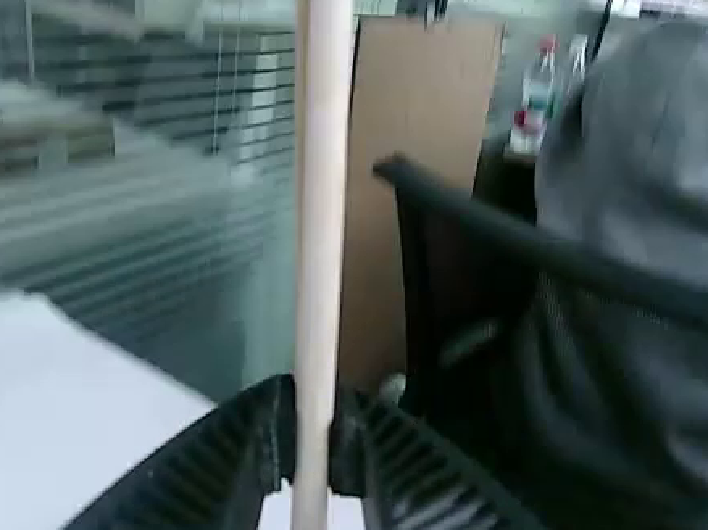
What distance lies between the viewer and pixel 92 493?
19.00 inches

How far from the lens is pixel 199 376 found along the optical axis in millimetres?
1053

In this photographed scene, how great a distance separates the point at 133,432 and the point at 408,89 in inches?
30.91

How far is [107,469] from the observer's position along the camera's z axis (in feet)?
1.651

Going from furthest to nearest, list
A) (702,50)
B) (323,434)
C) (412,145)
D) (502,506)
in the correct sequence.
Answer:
(412,145) → (702,50) → (323,434) → (502,506)

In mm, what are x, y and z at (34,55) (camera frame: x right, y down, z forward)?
(-307, -201, 712)

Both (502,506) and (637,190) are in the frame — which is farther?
(637,190)

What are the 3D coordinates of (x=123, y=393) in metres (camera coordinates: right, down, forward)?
(-0.185, 0.104, 0.581)

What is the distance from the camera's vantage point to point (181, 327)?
990 mm

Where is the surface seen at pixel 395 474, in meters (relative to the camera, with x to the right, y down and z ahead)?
(0.006, 0.030, 0.105)

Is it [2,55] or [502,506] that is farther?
[2,55]

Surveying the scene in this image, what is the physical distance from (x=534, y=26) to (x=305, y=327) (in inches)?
59.64

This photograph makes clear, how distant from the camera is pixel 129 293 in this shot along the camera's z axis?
2.949ft

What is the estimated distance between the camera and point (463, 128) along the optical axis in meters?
1.338

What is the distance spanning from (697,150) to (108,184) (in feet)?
1.983

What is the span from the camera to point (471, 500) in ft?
0.321

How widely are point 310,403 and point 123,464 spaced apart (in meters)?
0.432

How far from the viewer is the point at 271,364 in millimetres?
1192

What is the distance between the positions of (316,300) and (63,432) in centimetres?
47.8

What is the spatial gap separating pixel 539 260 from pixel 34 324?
45.1 cm

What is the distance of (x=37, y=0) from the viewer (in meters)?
0.696

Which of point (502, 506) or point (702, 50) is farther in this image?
point (702, 50)

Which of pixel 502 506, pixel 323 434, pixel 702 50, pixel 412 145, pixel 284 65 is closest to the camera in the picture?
pixel 502 506
